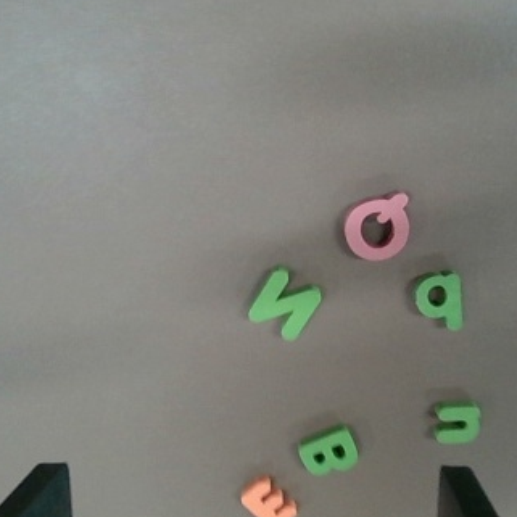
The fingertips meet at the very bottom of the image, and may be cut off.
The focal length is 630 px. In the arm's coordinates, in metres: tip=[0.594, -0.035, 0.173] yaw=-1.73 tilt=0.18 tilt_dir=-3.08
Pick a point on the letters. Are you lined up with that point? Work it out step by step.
Letters: at (287, 303)
Spot straight below the gripper: (260, 298)
Gap right in the image ~ 0.014 m
Gap up in the image ~ -0.003 m
Image right, in the arm's axes = (cos(yaw), sin(yaw)) = (cos(-1.73), sin(-1.73)) = (-0.159, -0.987)
Image up, in the arm's axes = (-sin(yaw), cos(yaw)) = (0.987, -0.159)
Move = gap right * image right + gap up * image up = 0.014 * (-0.159, -0.987) + (-0.003) * (0.987, -0.159) = (-0.005, -0.013) m
Target = tip + move = (0.594, -0.035) + (-0.005, -0.013) = (0.589, -0.048) m
Length of the move = sqrt((-0.005)**2 + (-0.013)**2) = 0.014 m
Lined up (within 0.02 m)? 0.014 < 0.02, so yes
